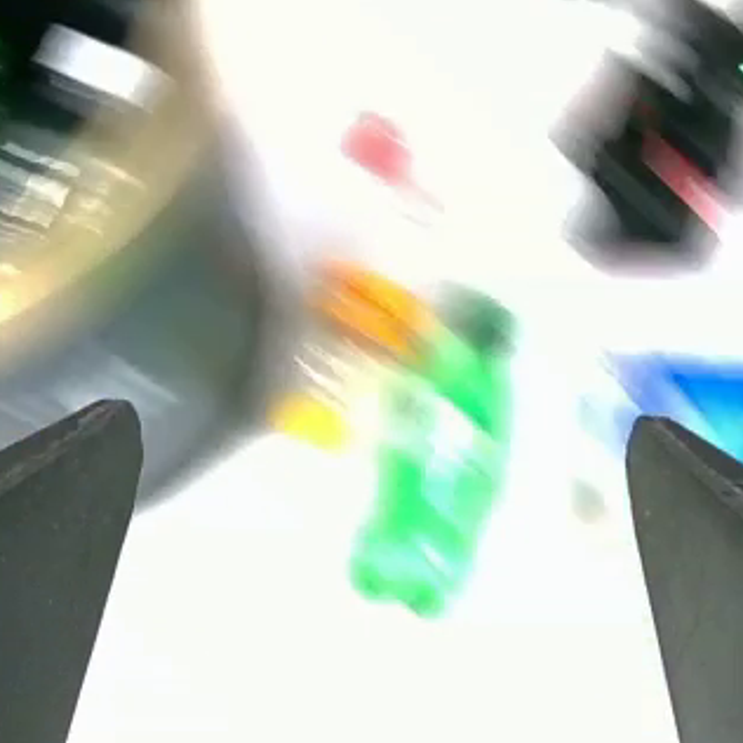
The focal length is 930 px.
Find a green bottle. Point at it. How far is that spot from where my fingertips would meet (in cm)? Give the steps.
Where the fingertips would meet: at (378, 429), depth ~ 14.9 cm
Green bottle: at (445, 447), depth ~ 41.9 cm
Ahead = object depth - fingertip depth = 41.9 - 14.9 = 27.0 cm
Right of the fingertips ~ 1.9 cm
Down from the fingertips ~ 3.8 cm
Distance = sqrt(ahead**2 + right**2 + down**2) = sqrt(27.0**2 + 1.9**2 + 3.8**2) = 27.3 cm
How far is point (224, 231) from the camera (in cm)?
34.1
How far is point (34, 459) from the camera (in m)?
0.11
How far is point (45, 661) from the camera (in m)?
0.11
